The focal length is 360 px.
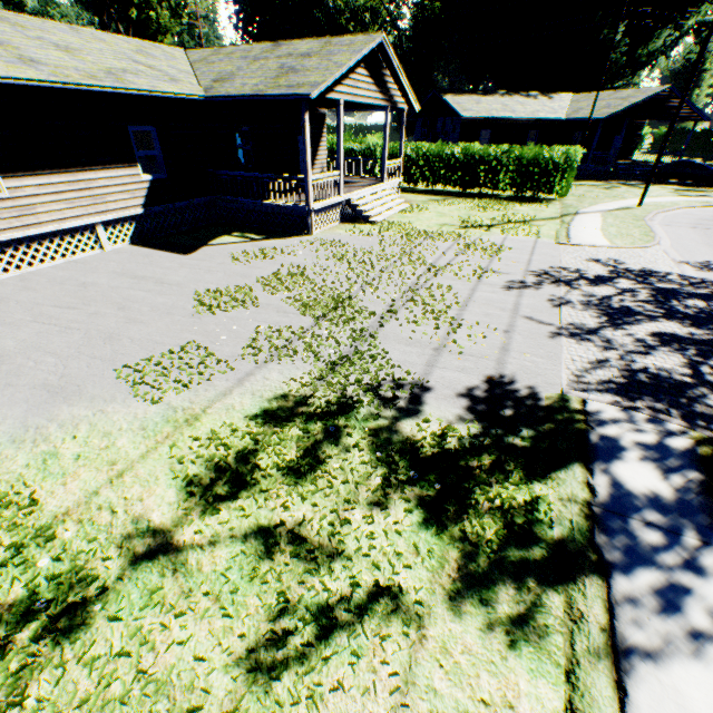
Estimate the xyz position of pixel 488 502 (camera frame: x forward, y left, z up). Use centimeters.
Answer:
(408, -151, -168)

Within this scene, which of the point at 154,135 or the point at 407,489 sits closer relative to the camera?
the point at 407,489

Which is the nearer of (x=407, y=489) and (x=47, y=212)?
(x=407, y=489)

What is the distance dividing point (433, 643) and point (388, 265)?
957 cm

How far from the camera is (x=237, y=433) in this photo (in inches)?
196

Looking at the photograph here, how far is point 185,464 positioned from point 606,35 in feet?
181

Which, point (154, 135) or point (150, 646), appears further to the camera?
point (154, 135)

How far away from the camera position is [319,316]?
8000mm

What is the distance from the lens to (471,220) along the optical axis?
16.8 metres

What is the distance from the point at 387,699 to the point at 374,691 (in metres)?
0.10

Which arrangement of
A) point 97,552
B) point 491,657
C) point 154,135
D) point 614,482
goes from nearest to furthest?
point 491,657 → point 97,552 → point 614,482 → point 154,135

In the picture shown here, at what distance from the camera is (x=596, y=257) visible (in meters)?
11.9

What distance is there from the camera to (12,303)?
8.46 meters

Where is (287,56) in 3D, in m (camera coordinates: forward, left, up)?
(14.05, 2.70, 11.84)

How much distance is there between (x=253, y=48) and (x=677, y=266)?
18805mm

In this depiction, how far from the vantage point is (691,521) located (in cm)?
383

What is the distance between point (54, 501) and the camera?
4.05m

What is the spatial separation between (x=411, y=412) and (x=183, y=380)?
3705 mm

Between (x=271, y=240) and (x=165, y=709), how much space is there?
1300 cm

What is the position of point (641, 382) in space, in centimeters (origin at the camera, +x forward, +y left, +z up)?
(600, -479, -44)

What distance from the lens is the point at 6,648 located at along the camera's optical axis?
290 cm

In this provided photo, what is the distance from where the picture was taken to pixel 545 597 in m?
3.29

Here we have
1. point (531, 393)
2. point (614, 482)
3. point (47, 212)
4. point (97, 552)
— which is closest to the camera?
point (97, 552)
